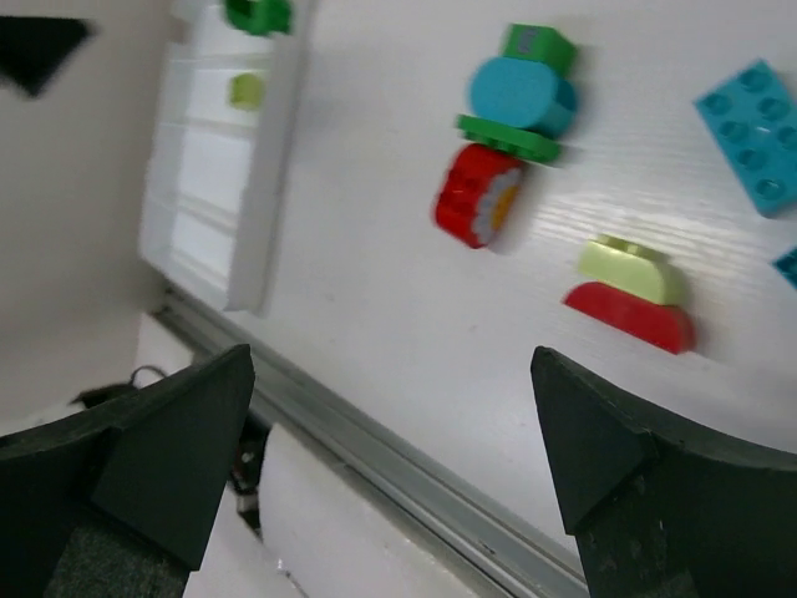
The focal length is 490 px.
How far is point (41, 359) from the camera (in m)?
0.698
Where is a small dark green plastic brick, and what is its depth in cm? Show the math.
Pixel: (529, 42)
Endpoints: (507, 34), (574, 58)
Size in pixels = sqrt((574 - 507)^2 + (58 - 34)^2) = 71 px
Actual size: about 4.3 cm
Depth = focal length * actual size / size in pixels = 490 * 4.3 / 71 = 29.7 cm
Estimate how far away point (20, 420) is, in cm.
70.1
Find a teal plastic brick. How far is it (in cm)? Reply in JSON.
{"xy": [749, 115], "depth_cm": 22.1}
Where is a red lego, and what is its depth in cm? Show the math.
Pixel: (477, 196)
Endpoints: (457, 237), (497, 150)
Size in pixels = sqrt((497 - 457)^2 + (237 - 150)^2) = 96 px
Actual size: about 5.9 cm
Depth = focal length * actual size / size in pixels = 490 * 5.9 / 96 = 30.1 cm
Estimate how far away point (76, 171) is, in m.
0.665
